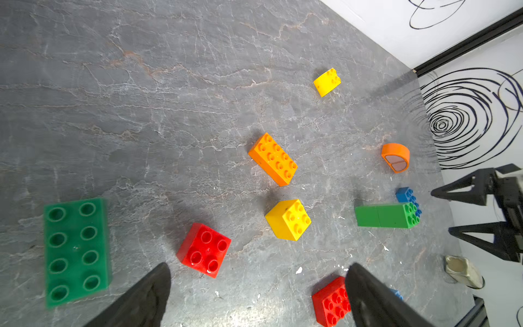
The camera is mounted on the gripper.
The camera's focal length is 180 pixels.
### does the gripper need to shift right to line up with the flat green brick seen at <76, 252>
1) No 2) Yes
1) No

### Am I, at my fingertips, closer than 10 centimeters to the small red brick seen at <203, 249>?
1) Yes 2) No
1) Yes

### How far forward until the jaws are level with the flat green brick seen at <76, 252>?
26 millimeters

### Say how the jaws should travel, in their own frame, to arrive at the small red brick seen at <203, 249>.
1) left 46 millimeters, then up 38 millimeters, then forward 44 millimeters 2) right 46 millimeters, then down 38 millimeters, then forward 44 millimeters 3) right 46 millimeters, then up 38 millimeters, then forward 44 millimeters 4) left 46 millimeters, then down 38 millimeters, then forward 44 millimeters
4) left 46 millimeters, then down 38 millimeters, then forward 44 millimeters

